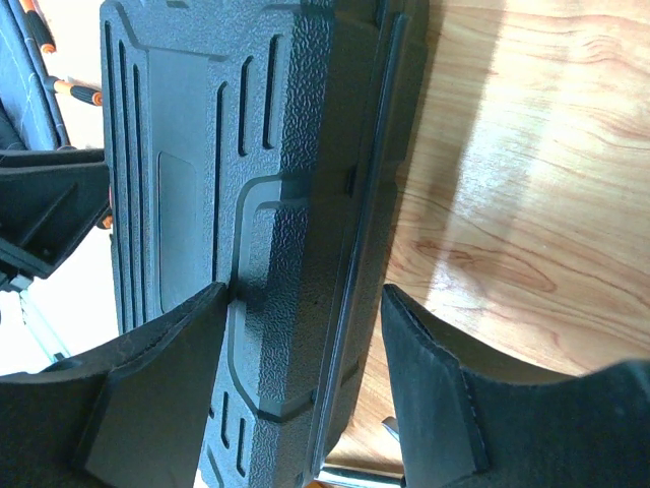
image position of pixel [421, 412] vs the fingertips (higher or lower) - lower
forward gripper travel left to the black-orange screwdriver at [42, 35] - 32.5 centimeters
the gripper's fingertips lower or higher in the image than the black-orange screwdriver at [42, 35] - lower
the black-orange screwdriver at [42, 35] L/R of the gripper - left
